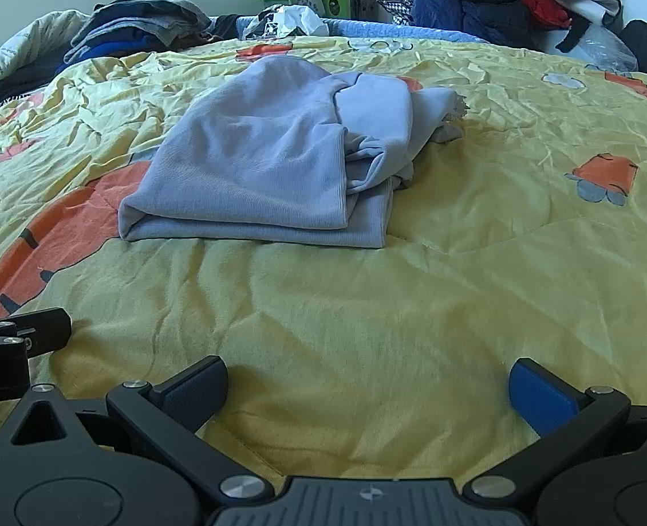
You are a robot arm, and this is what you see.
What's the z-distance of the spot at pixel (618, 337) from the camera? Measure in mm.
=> 144 millimetres.
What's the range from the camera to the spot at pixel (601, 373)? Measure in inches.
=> 5.2 inches.
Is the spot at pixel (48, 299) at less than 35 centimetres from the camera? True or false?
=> True.
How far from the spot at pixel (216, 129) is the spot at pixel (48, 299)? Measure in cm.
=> 15.1 centimetres.
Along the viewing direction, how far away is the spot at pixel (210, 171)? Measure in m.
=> 0.238 metres.
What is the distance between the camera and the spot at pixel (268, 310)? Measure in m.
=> 0.174 metres.
